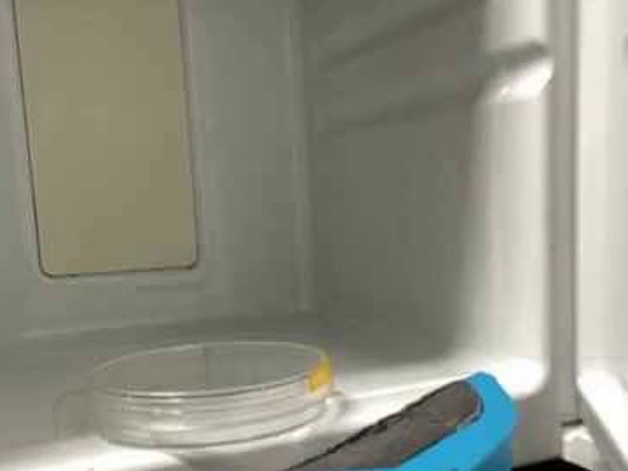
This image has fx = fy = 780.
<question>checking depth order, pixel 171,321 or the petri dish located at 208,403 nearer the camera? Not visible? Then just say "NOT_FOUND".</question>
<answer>petri dish located at 208,403</answer>
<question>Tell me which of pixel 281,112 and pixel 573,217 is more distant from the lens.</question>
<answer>pixel 281,112</answer>
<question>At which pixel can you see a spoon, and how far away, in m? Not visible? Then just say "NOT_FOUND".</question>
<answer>NOT_FOUND</answer>
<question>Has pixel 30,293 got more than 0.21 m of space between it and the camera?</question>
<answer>Yes</answer>
